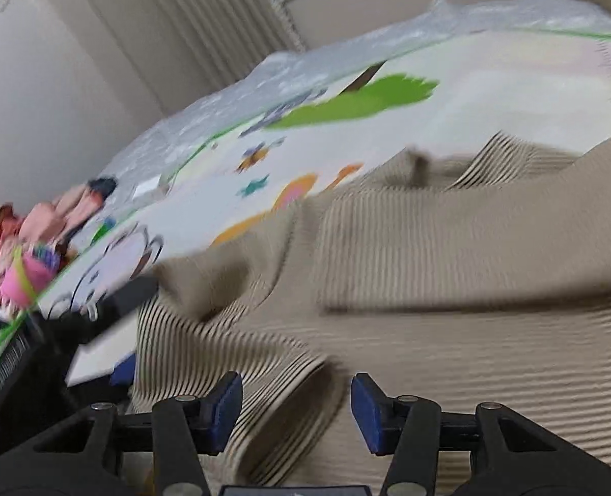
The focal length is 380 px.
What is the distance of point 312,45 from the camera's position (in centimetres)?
194.5

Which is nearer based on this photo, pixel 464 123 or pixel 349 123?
pixel 464 123

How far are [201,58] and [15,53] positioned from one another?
45.04 inches

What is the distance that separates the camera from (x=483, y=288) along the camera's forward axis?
177 millimetres

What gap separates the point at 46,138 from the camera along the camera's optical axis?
135.7 cm

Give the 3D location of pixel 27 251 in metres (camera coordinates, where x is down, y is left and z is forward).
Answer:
(-0.009, 0.501, 0.556)

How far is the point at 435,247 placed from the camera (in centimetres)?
21.3

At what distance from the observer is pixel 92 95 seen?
5.074ft

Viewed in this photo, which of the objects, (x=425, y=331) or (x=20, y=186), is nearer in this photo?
(x=425, y=331)

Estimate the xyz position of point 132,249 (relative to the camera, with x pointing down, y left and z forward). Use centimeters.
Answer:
(-0.3, 24.3, 49.9)

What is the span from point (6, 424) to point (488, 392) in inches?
9.40

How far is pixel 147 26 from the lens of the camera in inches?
72.01

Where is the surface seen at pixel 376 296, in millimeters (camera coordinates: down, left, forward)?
(26, -39, 206)

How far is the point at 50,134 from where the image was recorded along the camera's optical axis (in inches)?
54.11

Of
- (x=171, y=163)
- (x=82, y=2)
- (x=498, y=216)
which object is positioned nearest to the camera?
(x=498, y=216)

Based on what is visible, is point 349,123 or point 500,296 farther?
point 349,123

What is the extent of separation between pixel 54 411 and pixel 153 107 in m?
2.004

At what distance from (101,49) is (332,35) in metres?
1.226

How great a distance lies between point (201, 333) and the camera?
0.575ft

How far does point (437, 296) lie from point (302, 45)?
2.109m

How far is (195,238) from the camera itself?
0.418 m

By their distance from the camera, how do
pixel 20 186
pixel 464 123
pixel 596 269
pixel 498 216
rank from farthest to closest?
pixel 20 186
pixel 464 123
pixel 498 216
pixel 596 269

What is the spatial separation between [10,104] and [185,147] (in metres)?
1.146
